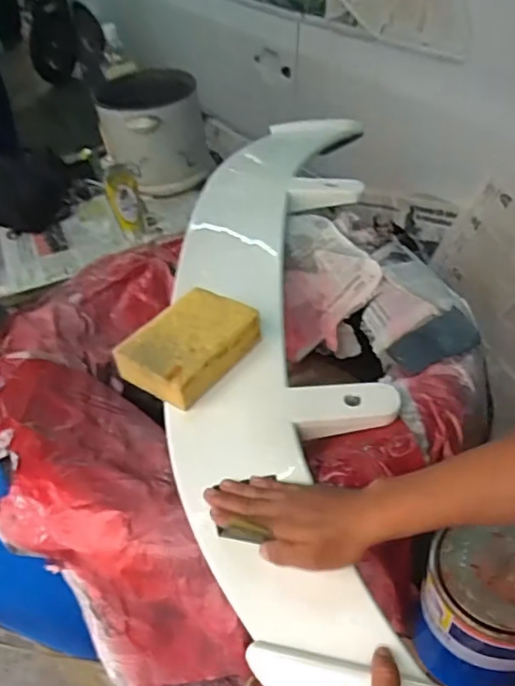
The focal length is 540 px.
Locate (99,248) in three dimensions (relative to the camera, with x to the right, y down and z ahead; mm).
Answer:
(-364, -179, 1451)

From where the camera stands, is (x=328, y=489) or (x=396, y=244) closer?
(x=328, y=489)

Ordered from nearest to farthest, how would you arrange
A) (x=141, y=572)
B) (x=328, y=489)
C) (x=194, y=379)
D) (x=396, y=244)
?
1. (x=328, y=489)
2. (x=141, y=572)
3. (x=194, y=379)
4. (x=396, y=244)

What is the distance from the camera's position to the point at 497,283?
148.6 centimetres

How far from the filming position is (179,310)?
0.71 meters

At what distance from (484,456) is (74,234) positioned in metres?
1.26

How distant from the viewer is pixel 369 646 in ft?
1.38

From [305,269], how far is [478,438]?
0.38 metres

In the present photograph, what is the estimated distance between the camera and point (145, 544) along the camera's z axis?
553mm

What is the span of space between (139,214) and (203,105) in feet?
5.16

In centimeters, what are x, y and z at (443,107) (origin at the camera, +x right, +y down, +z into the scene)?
(46.1, -51.7, 154.9)

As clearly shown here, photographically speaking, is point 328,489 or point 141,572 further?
point 141,572

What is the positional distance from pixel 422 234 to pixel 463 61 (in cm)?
37.8

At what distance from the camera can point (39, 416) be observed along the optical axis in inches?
28.28

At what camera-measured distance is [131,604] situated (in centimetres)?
57.2

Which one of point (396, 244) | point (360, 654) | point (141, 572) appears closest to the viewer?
point (360, 654)

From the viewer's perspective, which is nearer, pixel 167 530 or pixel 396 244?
pixel 167 530

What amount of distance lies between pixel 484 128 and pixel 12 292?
114.5 centimetres

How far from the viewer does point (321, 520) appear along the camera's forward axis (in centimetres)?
45.7

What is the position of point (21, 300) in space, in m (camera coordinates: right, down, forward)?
(-0.513, -0.059, 1.333)

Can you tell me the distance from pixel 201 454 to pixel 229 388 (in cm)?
8.8

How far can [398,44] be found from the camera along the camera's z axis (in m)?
1.76

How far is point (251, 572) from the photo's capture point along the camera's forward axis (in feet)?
1.56
